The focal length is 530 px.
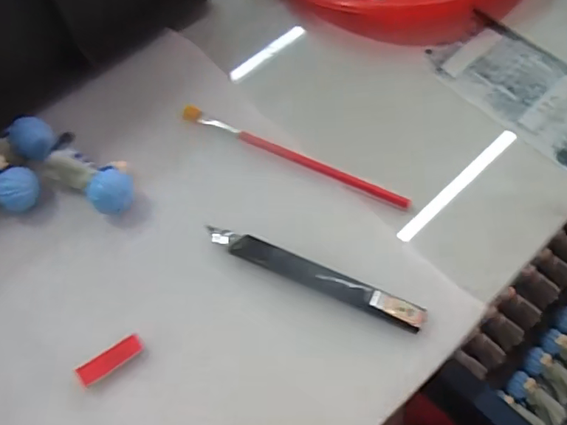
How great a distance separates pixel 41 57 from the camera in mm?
364

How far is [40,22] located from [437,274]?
0.30 meters

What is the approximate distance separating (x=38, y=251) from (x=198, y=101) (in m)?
0.15

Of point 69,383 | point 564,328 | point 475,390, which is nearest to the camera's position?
point 69,383

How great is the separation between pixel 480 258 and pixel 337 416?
0.415 feet

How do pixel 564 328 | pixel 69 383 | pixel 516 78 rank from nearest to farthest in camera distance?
1. pixel 69 383
2. pixel 516 78
3. pixel 564 328

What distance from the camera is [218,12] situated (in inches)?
17.25

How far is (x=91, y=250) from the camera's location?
33.2 centimetres

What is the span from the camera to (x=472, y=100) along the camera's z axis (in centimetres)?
38.1

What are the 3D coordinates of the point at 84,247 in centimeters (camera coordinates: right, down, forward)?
(-12.4, 2.2, 33.4)

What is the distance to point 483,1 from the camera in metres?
0.42

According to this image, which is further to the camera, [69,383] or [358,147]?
[358,147]

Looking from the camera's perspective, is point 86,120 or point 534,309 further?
point 534,309

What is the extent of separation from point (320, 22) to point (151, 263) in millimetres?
229

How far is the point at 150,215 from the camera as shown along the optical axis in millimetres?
342

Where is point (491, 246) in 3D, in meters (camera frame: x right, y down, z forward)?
(0.127, 0.021, 0.320)

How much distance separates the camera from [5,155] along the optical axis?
34.9 cm

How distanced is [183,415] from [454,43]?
0.33 metres

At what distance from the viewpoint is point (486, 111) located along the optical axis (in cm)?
37.6

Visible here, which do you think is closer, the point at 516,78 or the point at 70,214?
the point at 70,214

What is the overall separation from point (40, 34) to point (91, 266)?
0.16 metres

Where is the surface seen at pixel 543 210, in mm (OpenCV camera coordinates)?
(167, -1, 334)

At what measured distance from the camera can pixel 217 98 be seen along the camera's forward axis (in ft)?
1.24
